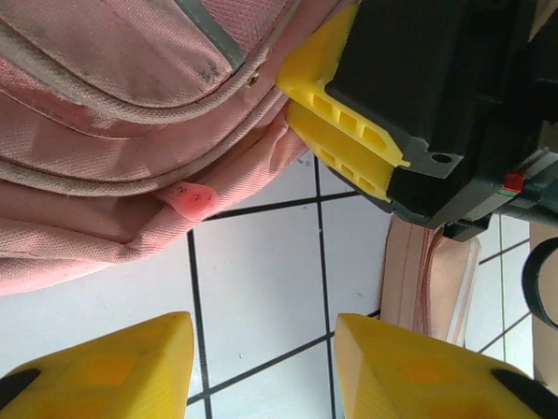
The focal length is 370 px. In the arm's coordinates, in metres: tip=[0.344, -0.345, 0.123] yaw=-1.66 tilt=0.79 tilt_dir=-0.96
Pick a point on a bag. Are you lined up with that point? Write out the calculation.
Bag: pixel (430, 268)
Going straight down, the gripper lands at: (122, 268)
Error right in the image ≈ 0.230 m
Error up in the image ≈ -0.021 m
Image right, in the arm's axes = (cos(yaw), sin(yaw)) = (cos(-1.66), sin(-1.66)) = (-0.089, -0.996)
Image up, in the arm's axes = (-sin(yaw), cos(yaw)) = (0.996, -0.089)
Move = error right * image right + error up * image up = 0.230 * (-0.089, -0.996) + (-0.021) * (0.996, -0.089) = (-0.041, -0.227) m
New position = tip + move = (0.344, -0.345) + (-0.041, -0.227) = (0.303, -0.572) m
Length of the move = sqrt((-0.041)^2 + (-0.227)^2) = 0.231 m
Lined up (within 0.02 m)? 0.231 >= 0.02, so no
